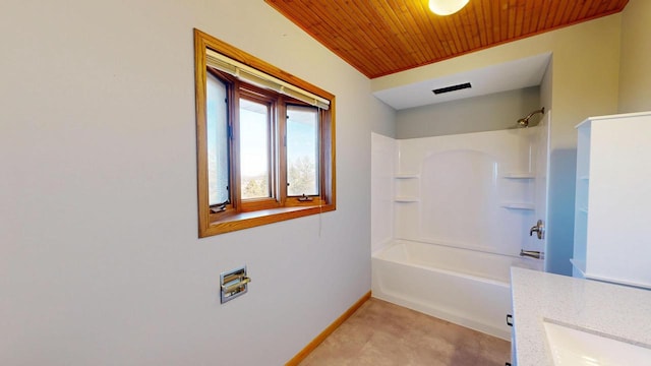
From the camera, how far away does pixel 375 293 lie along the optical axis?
2777mm

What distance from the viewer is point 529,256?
2.47 meters

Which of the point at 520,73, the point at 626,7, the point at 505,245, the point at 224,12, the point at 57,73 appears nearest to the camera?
the point at 57,73

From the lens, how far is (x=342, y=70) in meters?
2.29

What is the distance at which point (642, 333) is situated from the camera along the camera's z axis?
841mm

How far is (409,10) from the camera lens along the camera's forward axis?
65.3 inches

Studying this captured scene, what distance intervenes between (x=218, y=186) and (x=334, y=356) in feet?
5.15

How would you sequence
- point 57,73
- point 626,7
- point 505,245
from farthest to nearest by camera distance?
point 505,245
point 626,7
point 57,73

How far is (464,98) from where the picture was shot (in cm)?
299

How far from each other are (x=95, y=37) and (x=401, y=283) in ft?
9.52

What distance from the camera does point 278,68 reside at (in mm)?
1629

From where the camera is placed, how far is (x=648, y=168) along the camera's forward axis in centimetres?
116

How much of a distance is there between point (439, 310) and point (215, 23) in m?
2.93

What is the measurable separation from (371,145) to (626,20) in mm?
2005

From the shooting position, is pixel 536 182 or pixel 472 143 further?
pixel 472 143

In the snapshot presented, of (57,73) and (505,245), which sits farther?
(505,245)

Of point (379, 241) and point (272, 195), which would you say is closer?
point (272, 195)

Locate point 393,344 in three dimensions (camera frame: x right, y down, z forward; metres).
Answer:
(0.57, 1.35, 2.00)

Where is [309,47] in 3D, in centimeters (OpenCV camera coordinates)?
(-13, -109, 192)

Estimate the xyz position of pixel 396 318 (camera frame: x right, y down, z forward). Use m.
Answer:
(0.70, 1.35, 2.37)

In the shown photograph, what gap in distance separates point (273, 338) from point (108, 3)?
1917 millimetres

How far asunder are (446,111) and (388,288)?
7.73 feet

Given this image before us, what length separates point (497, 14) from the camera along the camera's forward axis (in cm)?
170
